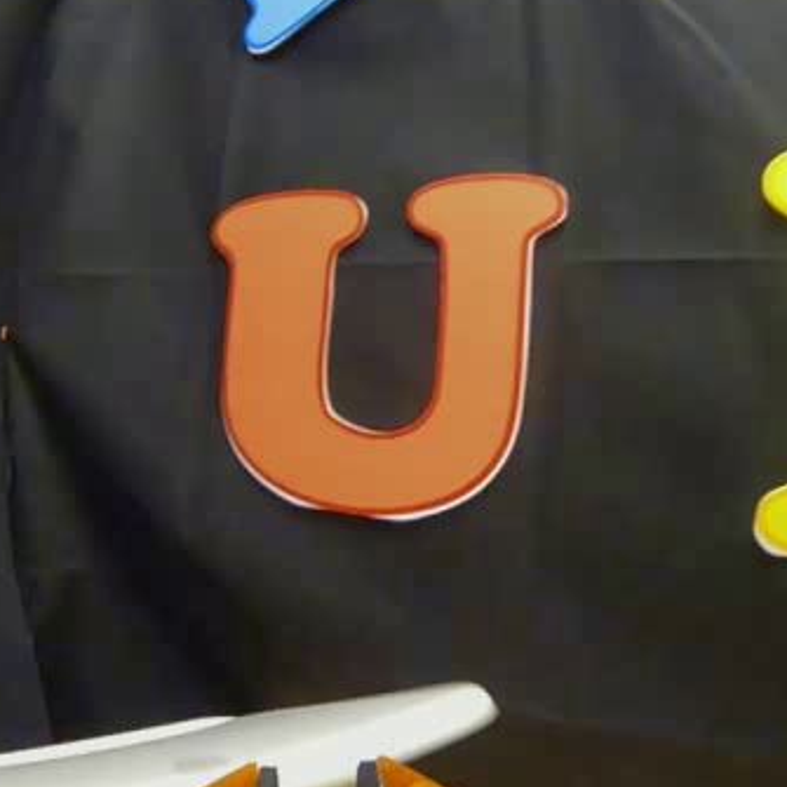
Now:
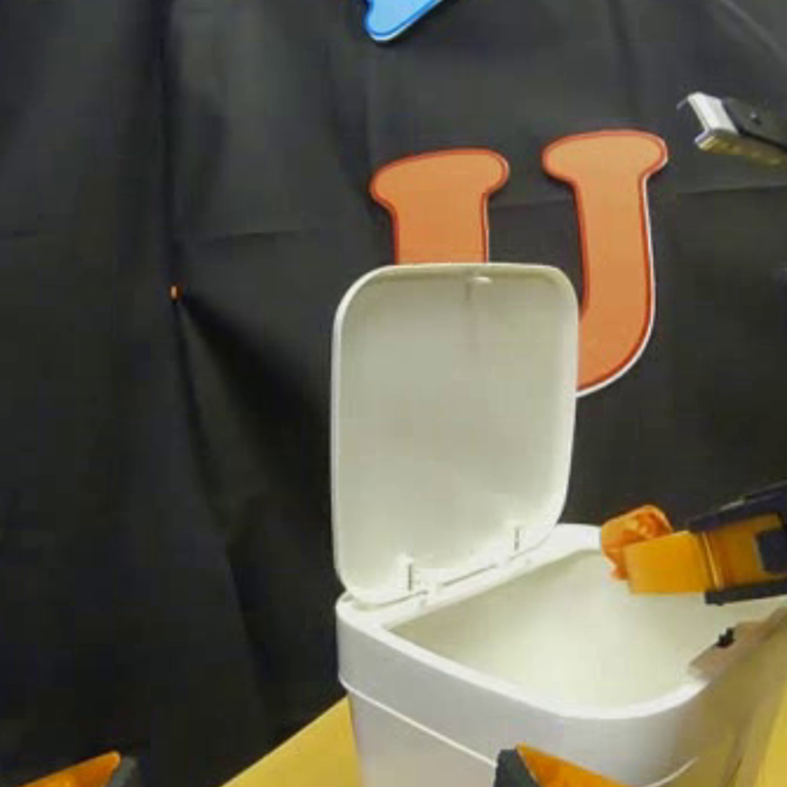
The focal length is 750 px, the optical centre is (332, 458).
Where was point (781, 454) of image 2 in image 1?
[662, 620]
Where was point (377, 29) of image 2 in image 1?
[254, 40]
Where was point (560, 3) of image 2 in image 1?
[464, 9]
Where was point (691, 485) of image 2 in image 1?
[552, 645]
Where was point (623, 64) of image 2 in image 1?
[530, 87]
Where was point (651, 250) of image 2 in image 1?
[528, 333]
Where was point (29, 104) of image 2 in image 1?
out of view
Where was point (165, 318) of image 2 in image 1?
out of view
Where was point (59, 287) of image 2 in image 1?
out of view
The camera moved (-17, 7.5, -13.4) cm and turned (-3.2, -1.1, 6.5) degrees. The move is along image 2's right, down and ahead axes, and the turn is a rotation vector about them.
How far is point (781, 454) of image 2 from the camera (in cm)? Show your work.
Match in image 1: (662, 620)
Lens distortion: too large to triangulate
Estimated depth ≈ 61.8 cm
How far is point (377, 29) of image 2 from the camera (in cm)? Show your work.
Match in image 1: (254, 40)
Lens distortion: too large to triangulate
Estimated depth ≈ 75.6 cm
